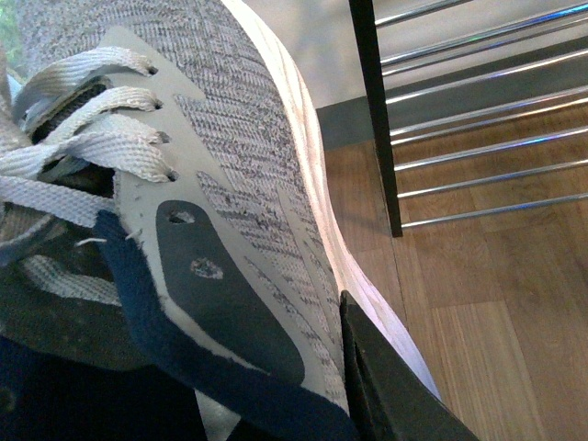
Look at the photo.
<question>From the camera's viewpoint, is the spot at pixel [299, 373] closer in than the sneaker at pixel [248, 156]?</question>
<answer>yes</answer>
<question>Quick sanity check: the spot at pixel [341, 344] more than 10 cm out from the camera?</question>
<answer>no</answer>
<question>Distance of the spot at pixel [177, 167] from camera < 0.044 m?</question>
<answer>no</answer>
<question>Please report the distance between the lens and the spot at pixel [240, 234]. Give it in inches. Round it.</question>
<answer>roughly 3 in</answer>
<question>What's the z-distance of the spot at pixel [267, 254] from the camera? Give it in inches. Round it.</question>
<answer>roughly 3 in</answer>
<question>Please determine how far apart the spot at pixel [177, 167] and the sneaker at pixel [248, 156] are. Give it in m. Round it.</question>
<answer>roughly 0.02 m</answer>
